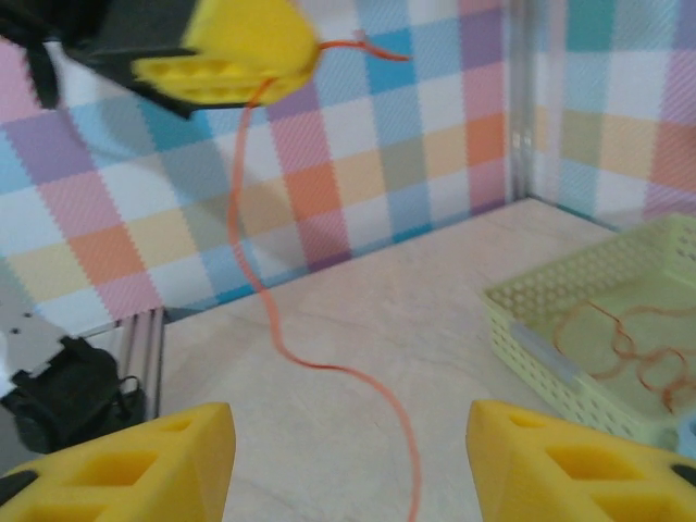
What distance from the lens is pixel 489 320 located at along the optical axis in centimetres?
46.4

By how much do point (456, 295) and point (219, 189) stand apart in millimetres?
402

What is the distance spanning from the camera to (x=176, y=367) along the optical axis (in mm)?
585

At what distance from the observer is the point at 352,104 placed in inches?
27.50

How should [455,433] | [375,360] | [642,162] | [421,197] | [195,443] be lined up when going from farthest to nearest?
[421,197]
[642,162]
[375,360]
[455,433]
[195,443]

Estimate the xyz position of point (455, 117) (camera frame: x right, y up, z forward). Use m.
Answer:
(0.203, 0.261, 0.769)

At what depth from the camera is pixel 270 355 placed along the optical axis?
1.866 feet

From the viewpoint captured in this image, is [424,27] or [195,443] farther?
[424,27]

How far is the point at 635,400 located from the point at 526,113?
22.43 inches

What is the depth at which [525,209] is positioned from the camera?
784mm

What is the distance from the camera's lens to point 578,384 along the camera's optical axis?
337 millimetres

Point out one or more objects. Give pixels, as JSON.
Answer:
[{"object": "cable", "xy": [261, 294]}]

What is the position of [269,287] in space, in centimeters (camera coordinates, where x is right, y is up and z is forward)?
(-13.6, -4.6, 78.9)

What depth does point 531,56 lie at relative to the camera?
739 mm

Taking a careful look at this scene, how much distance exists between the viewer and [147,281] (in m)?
0.710

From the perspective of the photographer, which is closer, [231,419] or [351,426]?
[231,419]

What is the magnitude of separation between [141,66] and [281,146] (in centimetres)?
56.2

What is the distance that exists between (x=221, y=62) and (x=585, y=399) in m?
0.367
